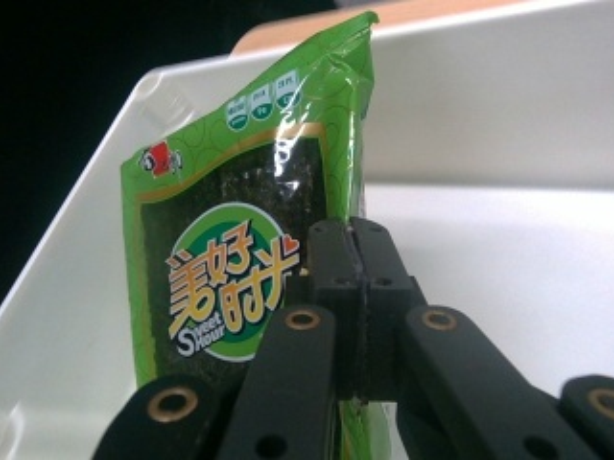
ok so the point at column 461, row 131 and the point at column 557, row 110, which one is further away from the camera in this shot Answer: point at column 461, row 131
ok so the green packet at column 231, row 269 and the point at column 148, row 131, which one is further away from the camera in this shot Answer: point at column 148, row 131
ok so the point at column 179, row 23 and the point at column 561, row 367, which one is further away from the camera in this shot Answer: point at column 179, row 23
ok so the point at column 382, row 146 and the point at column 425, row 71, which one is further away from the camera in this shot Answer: point at column 382, row 146
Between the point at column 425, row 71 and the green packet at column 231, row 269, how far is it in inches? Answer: 4
